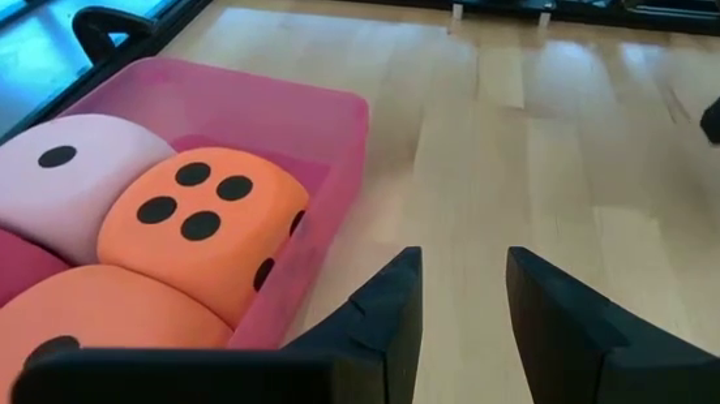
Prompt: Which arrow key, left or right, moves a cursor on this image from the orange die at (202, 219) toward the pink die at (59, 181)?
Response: left

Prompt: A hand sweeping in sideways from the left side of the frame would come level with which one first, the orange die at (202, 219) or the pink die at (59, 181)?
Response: the pink die

